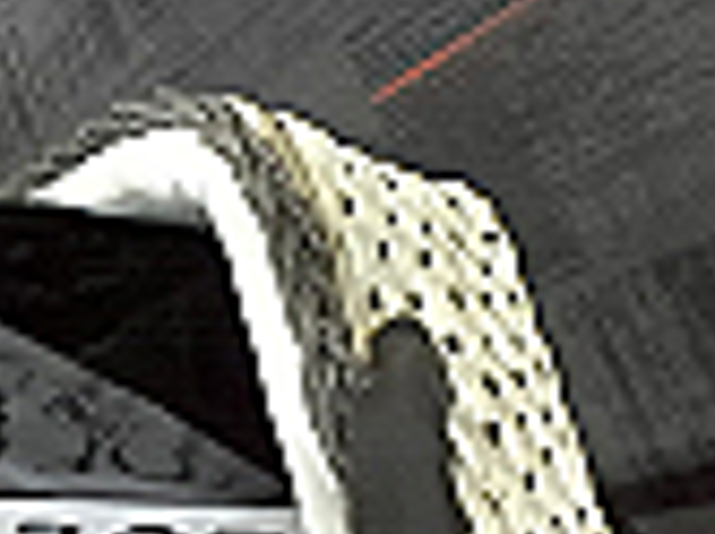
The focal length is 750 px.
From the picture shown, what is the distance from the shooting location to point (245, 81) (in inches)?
32.56

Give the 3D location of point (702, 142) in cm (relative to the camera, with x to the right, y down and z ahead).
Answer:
(27.0, -9.7, 62.7)

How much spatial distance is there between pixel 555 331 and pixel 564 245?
76 millimetres

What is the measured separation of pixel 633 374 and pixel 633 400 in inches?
0.87

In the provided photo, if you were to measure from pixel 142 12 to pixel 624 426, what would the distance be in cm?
69.7

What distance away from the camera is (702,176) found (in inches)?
24.67

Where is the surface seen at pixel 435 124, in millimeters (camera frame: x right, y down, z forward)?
(71, -133, 730)

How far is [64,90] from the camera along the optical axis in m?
0.962

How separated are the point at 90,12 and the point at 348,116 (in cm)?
40.0

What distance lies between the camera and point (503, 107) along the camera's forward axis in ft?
2.296

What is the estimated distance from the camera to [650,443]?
0.645 m

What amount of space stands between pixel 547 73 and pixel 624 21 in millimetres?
70

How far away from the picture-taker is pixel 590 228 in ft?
2.182

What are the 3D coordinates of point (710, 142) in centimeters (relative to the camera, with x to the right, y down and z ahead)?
(27.5, -9.7, 62.4)

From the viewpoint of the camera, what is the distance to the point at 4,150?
102.2 centimetres

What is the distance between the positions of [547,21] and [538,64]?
1.43 inches

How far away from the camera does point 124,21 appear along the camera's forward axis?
908 mm

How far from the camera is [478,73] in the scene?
711 millimetres
